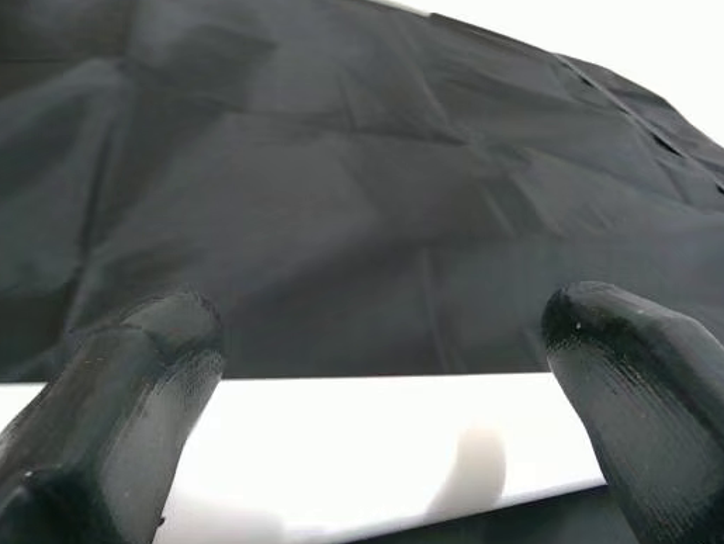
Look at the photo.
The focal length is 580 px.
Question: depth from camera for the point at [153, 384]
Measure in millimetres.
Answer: Around 72 millimetres

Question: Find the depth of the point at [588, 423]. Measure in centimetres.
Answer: Around 9.3 centimetres

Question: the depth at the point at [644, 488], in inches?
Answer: Around 3.0 inches

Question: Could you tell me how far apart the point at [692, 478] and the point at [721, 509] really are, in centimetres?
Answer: Around 0.4 centimetres

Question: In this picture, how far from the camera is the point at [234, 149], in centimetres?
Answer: Around 25.6 centimetres

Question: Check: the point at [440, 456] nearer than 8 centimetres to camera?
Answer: Nope

